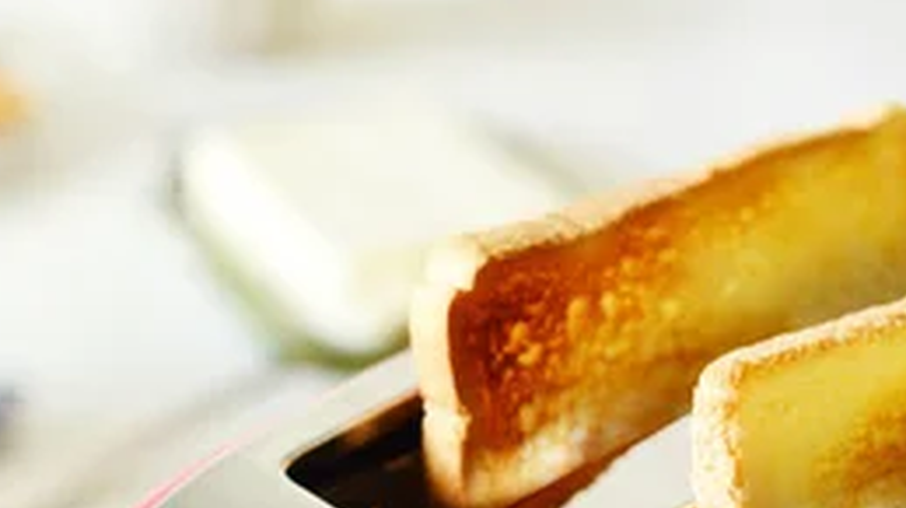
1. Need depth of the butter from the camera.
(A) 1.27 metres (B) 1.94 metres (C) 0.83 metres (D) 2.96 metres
C
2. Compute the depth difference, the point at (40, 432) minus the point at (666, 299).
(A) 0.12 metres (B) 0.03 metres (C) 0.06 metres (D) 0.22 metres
D
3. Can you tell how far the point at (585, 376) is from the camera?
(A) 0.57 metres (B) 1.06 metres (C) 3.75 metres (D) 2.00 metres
A
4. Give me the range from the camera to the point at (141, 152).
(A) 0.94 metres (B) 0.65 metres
A
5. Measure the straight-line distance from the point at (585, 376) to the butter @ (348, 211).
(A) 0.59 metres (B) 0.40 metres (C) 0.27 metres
C
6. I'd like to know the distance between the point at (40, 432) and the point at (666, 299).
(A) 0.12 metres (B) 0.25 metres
B
